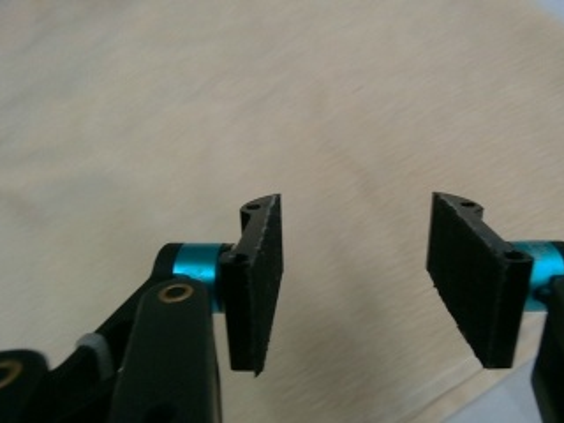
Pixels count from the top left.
If you measured from the camera, how much farther would the spot at pixel [50, 166] be than the spot at pixel [411, 369]? No need to be exact.
Answer:
8 cm
The spot at pixel [335, 111] and the towel at [210, 106]: distance? No need to be exact.
Answer:
7 cm
whats closer to the camera the towel at [210, 106] or the spot at pixel [168, 215]
Answer:
the spot at pixel [168, 215]
